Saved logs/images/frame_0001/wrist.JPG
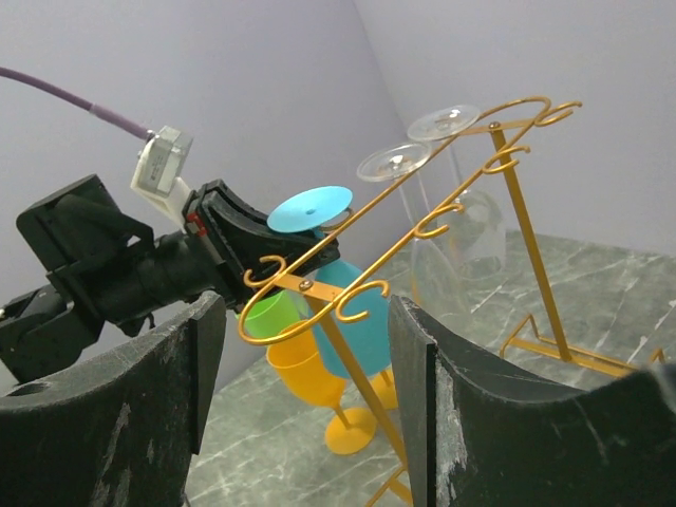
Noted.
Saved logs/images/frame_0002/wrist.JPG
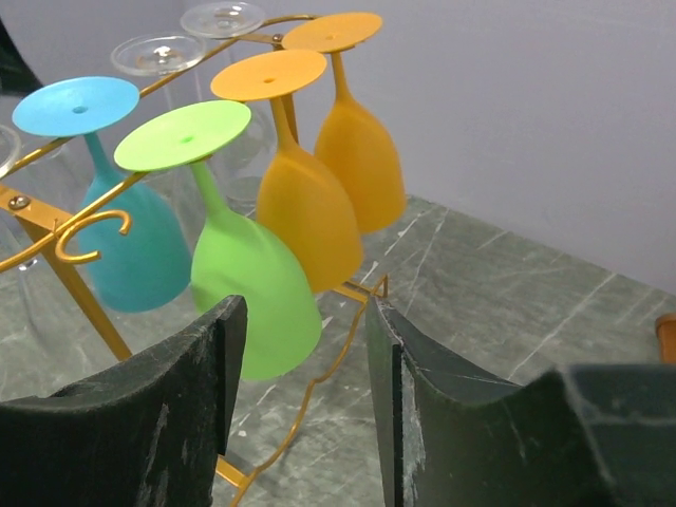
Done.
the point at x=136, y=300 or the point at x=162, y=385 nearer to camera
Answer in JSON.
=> {"answer": "point at x=162, y=385"}
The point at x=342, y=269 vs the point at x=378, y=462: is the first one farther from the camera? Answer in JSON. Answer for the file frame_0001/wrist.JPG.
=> {"answer": false}
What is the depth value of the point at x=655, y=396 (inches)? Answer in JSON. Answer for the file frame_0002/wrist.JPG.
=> {"answer_in": 1.3}
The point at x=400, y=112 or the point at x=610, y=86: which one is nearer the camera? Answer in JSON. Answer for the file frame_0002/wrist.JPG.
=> {"answer": "point at x=610, y=86"}
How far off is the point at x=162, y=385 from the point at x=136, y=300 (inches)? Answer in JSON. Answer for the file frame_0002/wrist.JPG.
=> {"answer_in": 12.7}
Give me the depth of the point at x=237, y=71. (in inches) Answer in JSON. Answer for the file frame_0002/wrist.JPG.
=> {"answer_in": 11.9}
